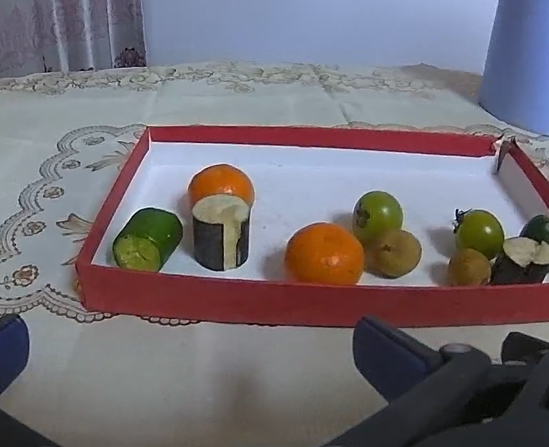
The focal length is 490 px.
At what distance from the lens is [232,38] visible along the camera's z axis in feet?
4.133

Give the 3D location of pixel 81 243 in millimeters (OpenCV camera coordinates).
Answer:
(-128, 14, 311)

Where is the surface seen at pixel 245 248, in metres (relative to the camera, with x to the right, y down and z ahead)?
(-0.017, 0.015, 0.300)

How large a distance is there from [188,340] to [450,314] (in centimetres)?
14.2

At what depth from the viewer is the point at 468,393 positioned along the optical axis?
0.277 feet

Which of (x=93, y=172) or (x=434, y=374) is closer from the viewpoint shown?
(x=434, y=374)

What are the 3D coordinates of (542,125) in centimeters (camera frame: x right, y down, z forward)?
(33.5, -11.3, 53.6)

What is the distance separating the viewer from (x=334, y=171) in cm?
40.7

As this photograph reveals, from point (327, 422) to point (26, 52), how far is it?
105.2cm

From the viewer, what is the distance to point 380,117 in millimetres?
529

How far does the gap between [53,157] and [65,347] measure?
0.792 feet

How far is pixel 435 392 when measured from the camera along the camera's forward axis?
0.083 metres

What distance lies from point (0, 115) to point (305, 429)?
500 mm

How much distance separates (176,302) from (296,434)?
9.3 cm

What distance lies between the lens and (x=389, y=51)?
45.99 inches

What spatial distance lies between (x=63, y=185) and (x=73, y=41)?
967mm

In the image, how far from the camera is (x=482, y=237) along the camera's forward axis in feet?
0.984

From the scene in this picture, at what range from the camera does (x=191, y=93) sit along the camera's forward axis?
22.42 inches

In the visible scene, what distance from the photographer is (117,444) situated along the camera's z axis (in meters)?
0.190

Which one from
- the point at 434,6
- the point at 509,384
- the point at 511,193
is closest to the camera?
the point at 509,384

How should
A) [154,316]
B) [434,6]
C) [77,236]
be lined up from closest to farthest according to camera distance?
[154,316], [77,236], [434,6]

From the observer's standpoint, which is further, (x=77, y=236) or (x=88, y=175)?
(x=88, y=175)

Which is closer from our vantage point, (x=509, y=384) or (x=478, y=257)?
(x=509, y=384)
